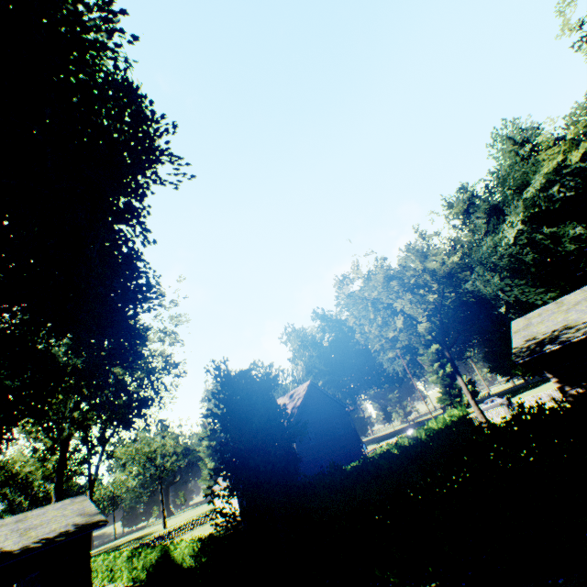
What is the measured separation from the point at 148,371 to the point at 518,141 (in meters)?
61.0

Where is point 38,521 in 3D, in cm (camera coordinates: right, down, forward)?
(-1481, 1326, 1708)

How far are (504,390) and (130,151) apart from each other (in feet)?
309

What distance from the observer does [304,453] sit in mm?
31453

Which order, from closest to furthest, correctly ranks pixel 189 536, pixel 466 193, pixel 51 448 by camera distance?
pixel 51 448
pixel 189 536
pixel 466 193

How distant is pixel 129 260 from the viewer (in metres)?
14.3

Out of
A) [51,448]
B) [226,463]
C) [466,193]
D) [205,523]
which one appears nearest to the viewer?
[226,463]

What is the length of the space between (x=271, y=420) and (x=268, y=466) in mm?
1760

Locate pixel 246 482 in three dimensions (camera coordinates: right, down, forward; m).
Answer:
(-1.64, 6.59, 10.22)

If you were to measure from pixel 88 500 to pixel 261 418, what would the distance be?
681 inches

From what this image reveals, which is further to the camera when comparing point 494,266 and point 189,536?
point 494,266

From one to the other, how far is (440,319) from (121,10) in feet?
116

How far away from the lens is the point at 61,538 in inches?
582

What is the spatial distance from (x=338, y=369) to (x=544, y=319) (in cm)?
6476

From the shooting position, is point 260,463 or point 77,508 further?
point 77,508

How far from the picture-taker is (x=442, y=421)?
28.7 metres

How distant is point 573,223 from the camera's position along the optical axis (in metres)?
41.7

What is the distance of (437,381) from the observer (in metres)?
54.2

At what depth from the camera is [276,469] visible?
10.7 metres

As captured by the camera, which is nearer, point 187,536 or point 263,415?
point 263,415

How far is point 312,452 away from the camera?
3216 cm

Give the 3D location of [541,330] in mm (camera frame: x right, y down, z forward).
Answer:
(12607, 1888, 14914)

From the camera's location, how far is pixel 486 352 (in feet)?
230
